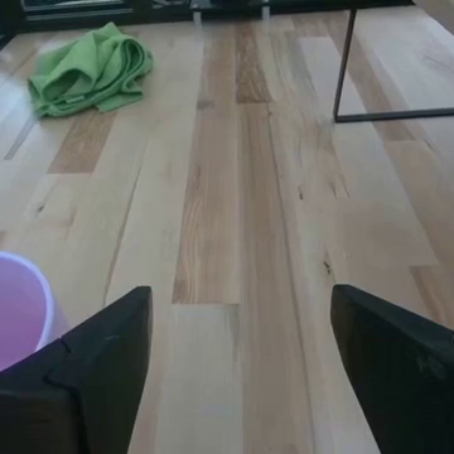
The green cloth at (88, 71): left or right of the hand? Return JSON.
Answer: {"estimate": "left"}
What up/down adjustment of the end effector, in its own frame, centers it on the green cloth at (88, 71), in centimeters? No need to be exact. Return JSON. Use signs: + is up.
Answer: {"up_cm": 6}
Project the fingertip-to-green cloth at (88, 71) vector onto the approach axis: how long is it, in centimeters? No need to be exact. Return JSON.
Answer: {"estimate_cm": 38}
